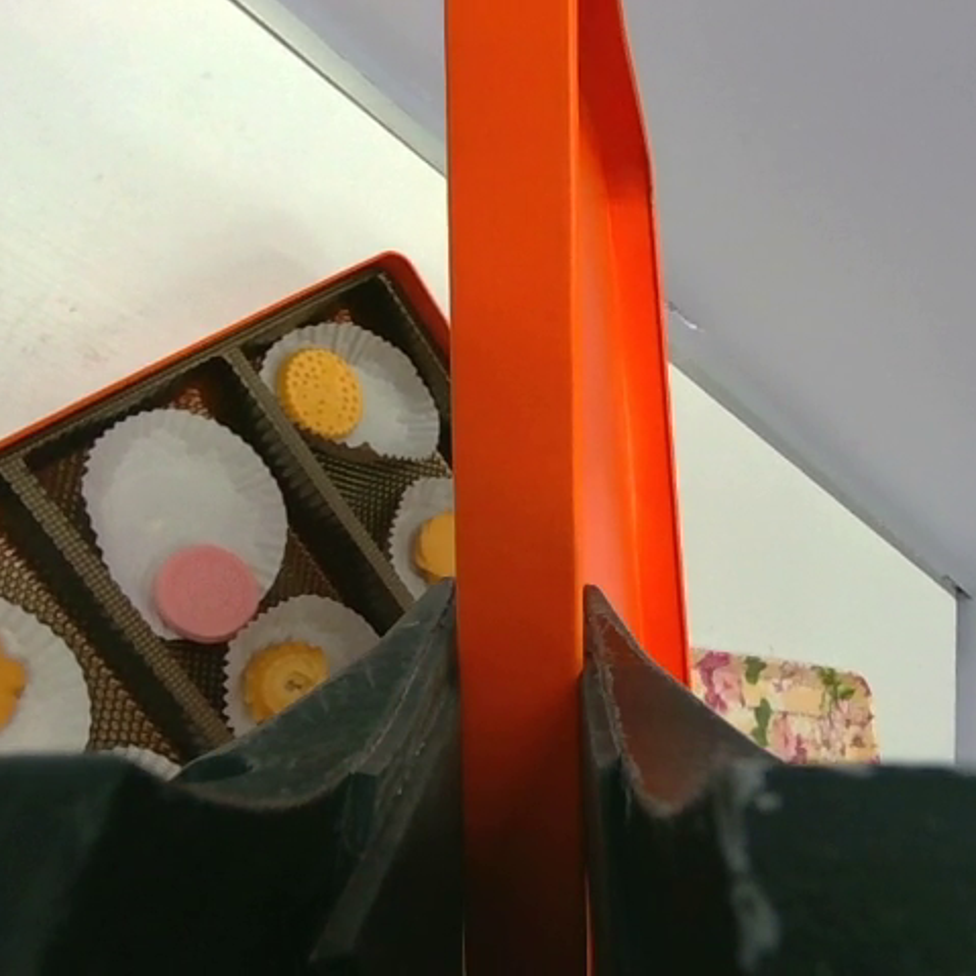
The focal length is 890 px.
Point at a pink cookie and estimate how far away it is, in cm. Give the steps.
Location: (206, 587)
Opposite edges: (170, 557), (239, 626)
Size in the image = sqrt((239 - 170)^2 + (626 - 557)^2) = 98 px
Real size: about 4.3 cm
Distance = focal length * real size / size in the image = 890 * 4.3 / 98 = 39.1 cm
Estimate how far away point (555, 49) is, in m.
0.092
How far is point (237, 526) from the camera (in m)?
0.406
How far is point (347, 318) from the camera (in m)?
0.463
